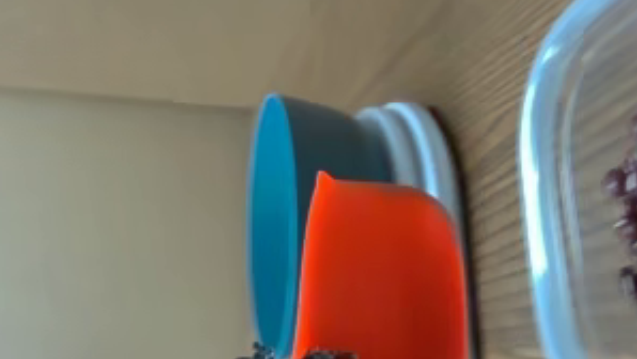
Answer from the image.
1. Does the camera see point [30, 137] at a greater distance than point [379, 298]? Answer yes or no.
Yes.
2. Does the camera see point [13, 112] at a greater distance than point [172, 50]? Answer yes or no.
Yes.
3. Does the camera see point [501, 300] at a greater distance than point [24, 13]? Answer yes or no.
No.
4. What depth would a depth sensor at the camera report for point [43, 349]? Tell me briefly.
1159 mm.
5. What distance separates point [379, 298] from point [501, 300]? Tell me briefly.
About 255 mm apart.
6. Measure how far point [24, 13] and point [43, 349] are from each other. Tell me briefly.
Estimated: 601 mm.
